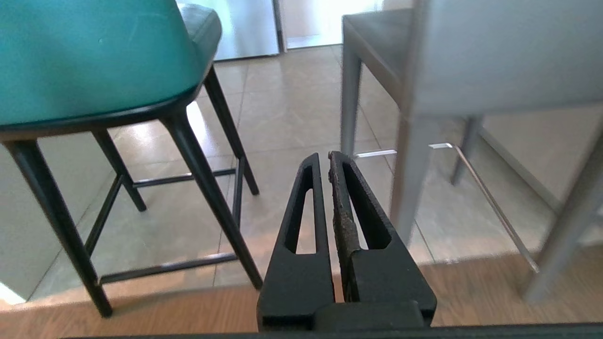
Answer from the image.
How far does the camera sit from point (573, 68)?
[A] 16.8 centimeters
[B] 7.8 centimeters
[C] 36.1 centimeters
C
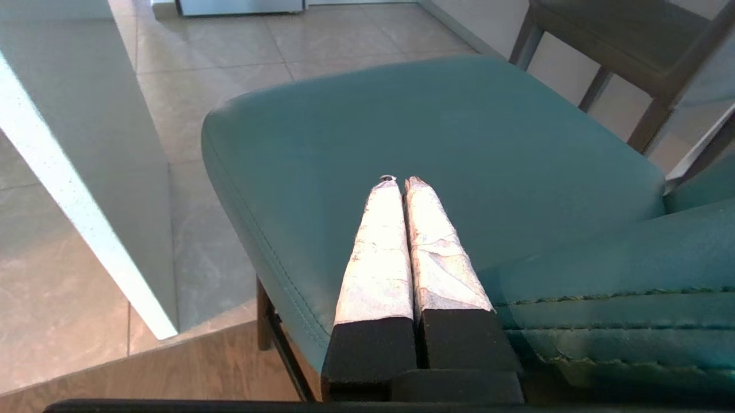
How far does the camera sit from point (269, 367)?
[A] 79.9 centimeters
[B] 38.4 centimeters
A
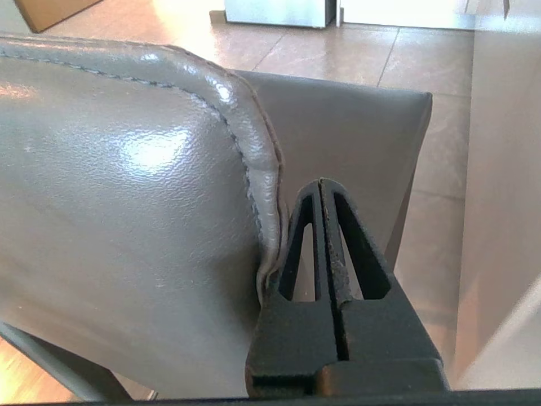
How far does the camera sit from point (133, 331)?
[A] 16.2 centimeters
[B] 8.0 centimeters
[C] 33.0 centimeters
A
